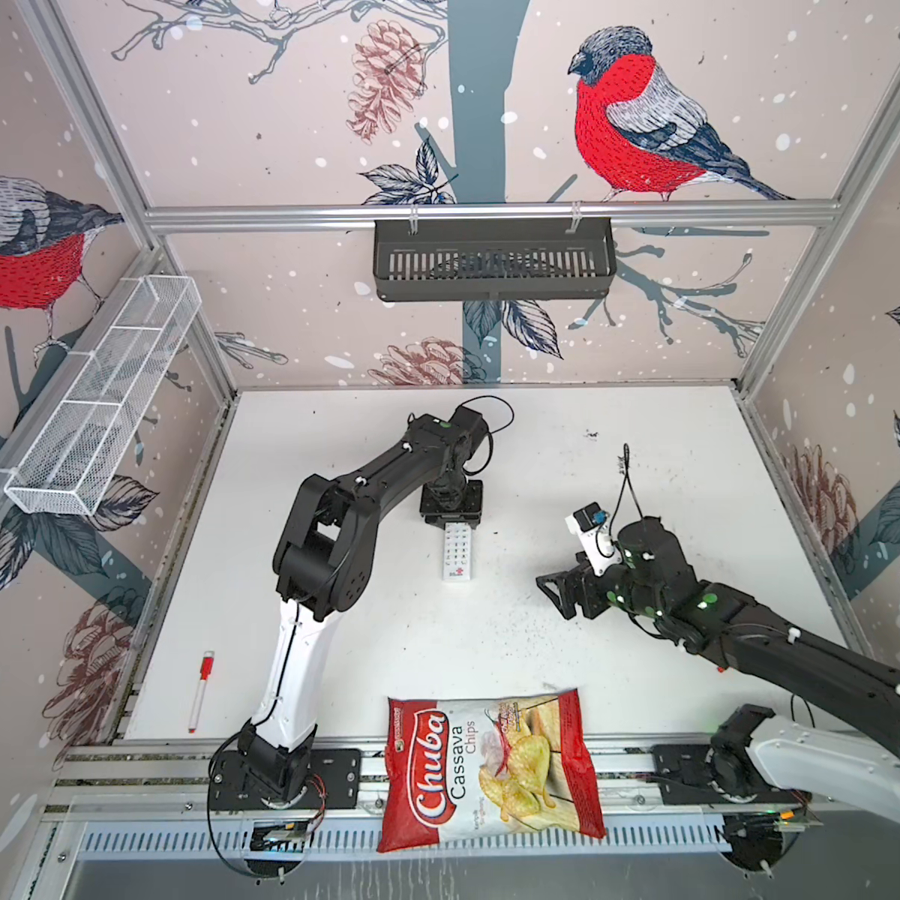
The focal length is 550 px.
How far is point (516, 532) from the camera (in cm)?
100.5
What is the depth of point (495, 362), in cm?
125.4
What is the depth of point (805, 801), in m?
0.720
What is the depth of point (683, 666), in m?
0.854
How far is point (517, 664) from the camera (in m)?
0.852
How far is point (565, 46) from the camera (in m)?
0.805
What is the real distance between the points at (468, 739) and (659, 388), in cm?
86.5
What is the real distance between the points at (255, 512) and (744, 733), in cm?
85.3
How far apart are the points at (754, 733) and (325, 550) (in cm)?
54.6
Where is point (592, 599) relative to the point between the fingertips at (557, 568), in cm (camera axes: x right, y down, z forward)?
2.8, 1.6, -10.4
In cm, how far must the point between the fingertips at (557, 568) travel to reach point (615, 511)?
15.7
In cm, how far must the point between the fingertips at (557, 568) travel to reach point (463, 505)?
17.7
